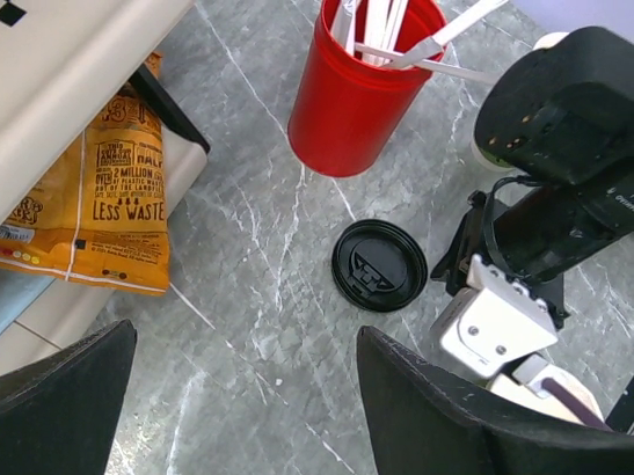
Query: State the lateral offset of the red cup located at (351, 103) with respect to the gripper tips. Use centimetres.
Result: right 7.9 cm
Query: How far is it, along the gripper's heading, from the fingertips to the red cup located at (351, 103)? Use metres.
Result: about 0.282 m
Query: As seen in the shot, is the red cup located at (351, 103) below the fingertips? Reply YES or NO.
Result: NO
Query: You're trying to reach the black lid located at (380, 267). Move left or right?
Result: right
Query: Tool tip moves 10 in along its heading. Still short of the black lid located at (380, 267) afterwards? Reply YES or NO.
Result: NO
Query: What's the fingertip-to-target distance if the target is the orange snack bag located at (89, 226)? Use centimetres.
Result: about 27.4 cm
